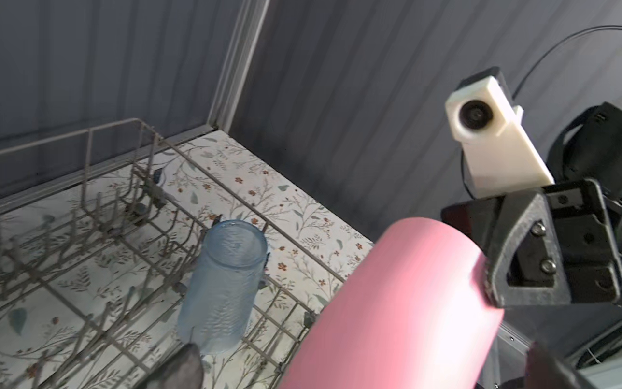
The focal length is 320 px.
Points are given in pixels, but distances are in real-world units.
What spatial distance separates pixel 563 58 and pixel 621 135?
38.6 centimetres

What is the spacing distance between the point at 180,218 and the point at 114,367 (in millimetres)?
232

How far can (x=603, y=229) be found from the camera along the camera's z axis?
16.8 centimetres

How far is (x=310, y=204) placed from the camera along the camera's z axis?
76.5cm

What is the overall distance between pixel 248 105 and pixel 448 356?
0.766m

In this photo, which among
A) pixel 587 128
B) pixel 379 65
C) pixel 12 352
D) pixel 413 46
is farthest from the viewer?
pixel 379 65

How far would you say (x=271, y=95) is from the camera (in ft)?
2.553

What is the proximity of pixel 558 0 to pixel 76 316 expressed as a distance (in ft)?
2.636

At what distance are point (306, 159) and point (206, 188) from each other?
9.50 inches

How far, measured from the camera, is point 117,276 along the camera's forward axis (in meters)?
0.495

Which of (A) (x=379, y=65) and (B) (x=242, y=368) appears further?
(A) (x=379, y=65)

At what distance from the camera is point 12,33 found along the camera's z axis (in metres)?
0.414

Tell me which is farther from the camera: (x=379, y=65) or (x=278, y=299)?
(x=379, y=65)

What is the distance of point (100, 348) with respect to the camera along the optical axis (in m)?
0.431

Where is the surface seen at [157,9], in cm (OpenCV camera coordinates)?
(-23.4, -27.1, 53.7)

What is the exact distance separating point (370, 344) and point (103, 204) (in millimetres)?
553

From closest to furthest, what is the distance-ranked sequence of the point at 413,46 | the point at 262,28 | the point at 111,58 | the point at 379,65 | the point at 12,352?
the point at 12,352, the point at 111,58, the point at 413,46, the point at 379,65, the point at 262,28

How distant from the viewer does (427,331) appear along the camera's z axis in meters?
0.129

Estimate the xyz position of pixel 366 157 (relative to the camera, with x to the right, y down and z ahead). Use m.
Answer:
(0.131, -0.080, 0.728)

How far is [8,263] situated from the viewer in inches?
18.16

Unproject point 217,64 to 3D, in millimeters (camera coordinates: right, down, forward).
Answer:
(-199, -269, 743)

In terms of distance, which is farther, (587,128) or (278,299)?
(278,299)

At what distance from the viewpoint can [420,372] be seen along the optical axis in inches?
4.80
